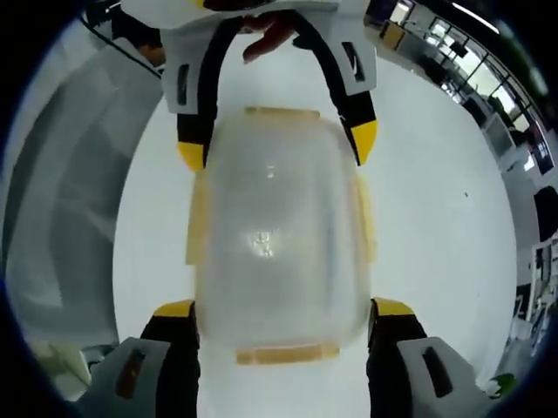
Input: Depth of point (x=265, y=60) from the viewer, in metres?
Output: About 0.273 metres
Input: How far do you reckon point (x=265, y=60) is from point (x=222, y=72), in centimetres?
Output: About 9.2 centimetres
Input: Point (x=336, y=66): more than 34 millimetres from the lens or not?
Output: Yes
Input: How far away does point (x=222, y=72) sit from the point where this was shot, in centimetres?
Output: About 25.1 centimetres
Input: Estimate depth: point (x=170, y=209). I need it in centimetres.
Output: About 17.4 centimetres
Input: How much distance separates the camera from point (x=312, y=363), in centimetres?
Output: About 14.0 centimetres
